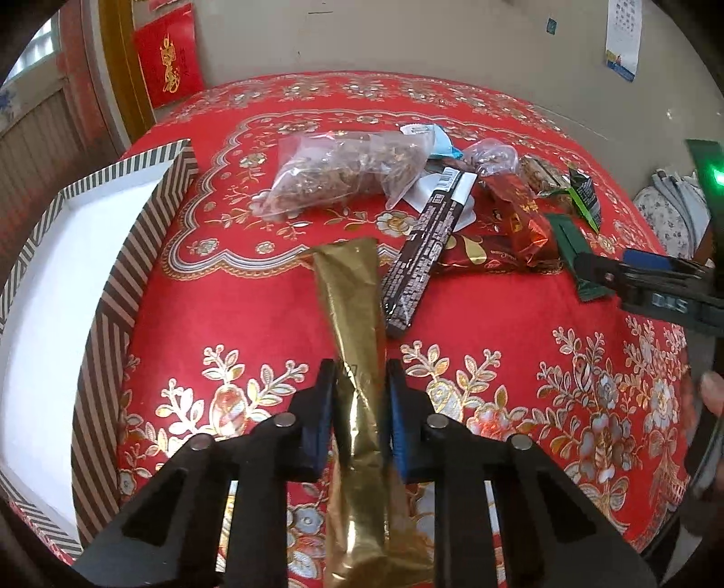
The picture puts the gold pack at (358, 317) at a depth of 112 mm.
A straight line from the spot at (376, 183) to the box at (150, 235) would be 160 mm long.
The z-distance from the camera to the box at (150, 235) is 148 mm.
The distance from the camera to the spot at (376, 183) comes out to 171 mm.
The spot at (442, 419) sits 77 mm from the camera.
In terms of distance to the camera, between the spot at (578, 382) and the spot at (444, 129) the larger belongs to the spot at (444, 129).
The picture puts the spot at (344, 323) at a depth of 110 mm.
